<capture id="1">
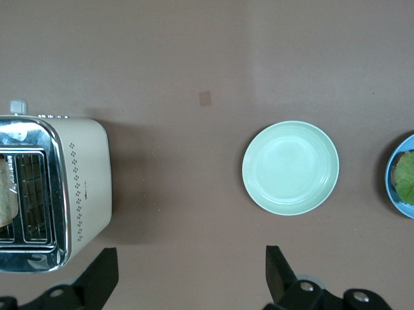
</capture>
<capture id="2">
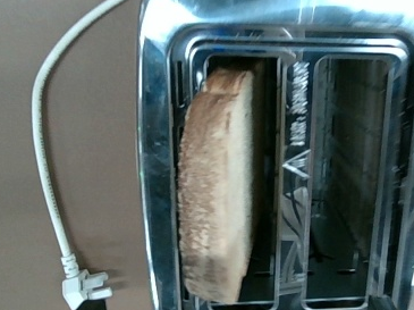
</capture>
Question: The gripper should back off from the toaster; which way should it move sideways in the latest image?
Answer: left

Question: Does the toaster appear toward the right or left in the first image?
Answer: left

